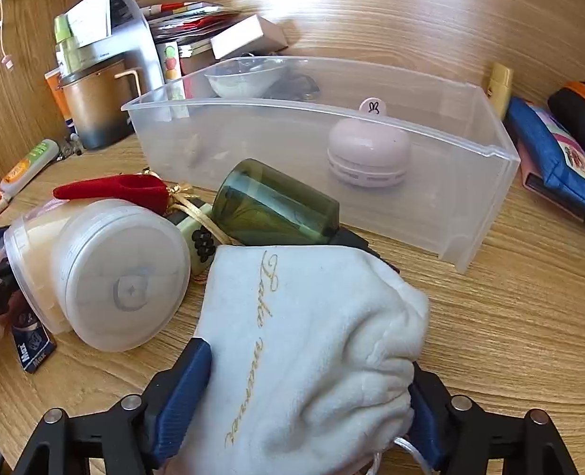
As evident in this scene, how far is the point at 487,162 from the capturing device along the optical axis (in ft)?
0.343

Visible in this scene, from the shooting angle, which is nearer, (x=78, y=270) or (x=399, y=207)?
(x=78, y=270)

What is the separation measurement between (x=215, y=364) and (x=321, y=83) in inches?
10.75

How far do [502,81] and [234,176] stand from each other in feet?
1.073

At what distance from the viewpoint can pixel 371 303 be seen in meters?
0.082

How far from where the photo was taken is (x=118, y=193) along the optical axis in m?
0.132

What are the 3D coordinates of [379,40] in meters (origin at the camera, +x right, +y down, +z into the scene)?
(0.110, -0.262, 0.307)

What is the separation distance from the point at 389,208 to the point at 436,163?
0.135 feet

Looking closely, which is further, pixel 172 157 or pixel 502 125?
pixel 172 157

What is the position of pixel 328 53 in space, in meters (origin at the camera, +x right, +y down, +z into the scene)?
(0.048, -0.255, 0.342)

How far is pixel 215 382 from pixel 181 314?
5.9cm

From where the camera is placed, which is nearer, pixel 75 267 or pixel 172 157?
pixel 75 267

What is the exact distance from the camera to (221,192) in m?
0.135

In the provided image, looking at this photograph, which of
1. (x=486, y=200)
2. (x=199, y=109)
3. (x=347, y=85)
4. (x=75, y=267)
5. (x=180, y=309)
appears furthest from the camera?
(x=347, y=85)

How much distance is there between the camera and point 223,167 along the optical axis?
191mm

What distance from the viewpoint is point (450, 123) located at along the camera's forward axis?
0.233 metres

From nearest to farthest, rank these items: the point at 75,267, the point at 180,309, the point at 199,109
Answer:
the point at 75,267 < the point at 180,309 < the point at 199,109

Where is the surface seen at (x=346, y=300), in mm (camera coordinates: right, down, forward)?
(16, 19, 85)

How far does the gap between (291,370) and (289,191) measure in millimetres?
82

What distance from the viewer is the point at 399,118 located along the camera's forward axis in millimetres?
257

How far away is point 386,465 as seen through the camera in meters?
0.082

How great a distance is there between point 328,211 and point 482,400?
4.52 inches

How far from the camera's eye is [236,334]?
0.096 m
